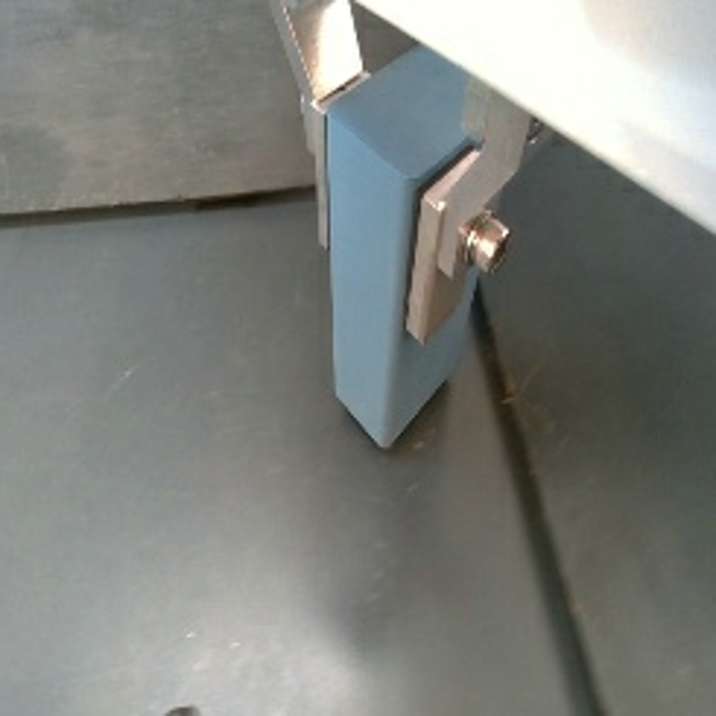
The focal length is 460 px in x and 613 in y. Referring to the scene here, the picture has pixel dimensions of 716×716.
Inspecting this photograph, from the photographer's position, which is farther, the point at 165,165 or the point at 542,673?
the point at 165,165

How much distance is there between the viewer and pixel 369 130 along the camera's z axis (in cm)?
12.1

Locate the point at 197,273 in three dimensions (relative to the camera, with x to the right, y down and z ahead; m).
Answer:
(-0.087, -0.035, 0.248)

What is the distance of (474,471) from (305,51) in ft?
0.439

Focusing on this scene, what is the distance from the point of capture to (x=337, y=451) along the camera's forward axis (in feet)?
0.641

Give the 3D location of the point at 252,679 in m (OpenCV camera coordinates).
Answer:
(-0.036, 0.082, 0.154)

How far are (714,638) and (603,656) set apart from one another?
0.098 feet

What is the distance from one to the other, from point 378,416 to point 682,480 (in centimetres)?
10.0

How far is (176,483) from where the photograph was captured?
0.189m

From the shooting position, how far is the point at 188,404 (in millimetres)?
207

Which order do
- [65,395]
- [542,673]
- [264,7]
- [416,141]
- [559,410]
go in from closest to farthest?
1. [416,141]
2. [542,673]
3. [559,410]
4. [65,395]
5. [264,7]

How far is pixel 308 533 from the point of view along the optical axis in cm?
17.8

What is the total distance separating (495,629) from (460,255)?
0.342 ft

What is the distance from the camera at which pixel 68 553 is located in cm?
17.6

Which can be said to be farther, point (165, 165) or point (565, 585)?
point (165, 165)

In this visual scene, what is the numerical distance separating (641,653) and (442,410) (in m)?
0.096

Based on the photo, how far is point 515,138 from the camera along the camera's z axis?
0.322ft

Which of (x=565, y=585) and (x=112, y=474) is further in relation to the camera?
(x=112, y=474)

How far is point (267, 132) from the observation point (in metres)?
0.263

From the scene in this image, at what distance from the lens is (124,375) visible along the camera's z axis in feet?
0.708

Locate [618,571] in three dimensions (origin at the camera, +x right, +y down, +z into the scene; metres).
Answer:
(0.084, 0.052, 0.146)

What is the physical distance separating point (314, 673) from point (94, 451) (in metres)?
0.119

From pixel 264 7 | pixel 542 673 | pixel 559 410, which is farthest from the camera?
pixel 264 7
